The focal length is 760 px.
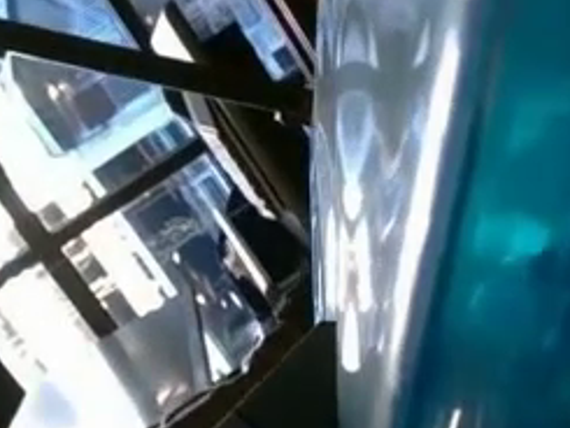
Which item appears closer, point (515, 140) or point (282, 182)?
point (515, 140)

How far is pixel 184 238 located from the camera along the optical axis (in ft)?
11.598

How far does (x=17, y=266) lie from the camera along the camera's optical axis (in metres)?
3.481

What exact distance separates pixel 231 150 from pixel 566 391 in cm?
88.0

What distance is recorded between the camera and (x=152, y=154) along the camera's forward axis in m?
3.481

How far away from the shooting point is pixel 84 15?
11.578 ft

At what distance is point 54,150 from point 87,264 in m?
0.539

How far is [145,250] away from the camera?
352.4 cm

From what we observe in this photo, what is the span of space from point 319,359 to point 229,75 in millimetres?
469

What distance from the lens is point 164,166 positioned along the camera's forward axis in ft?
11.445

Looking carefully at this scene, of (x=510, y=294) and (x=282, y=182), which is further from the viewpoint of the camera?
(x=282, y=182)

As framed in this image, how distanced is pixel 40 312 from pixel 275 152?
9.661ft

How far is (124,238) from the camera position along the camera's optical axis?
3509 mm

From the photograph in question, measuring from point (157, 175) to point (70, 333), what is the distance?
2.784 feet

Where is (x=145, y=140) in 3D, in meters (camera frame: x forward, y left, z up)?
(3.473, 0.635, 0.333)

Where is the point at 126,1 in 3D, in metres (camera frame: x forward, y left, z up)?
(3.547, 0.734, 0.989)

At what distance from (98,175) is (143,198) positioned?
0.735ft

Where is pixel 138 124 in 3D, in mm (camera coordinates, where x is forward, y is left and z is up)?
(3463, 665, 406)

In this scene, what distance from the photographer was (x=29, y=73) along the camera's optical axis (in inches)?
133.70

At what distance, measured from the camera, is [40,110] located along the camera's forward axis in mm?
3416
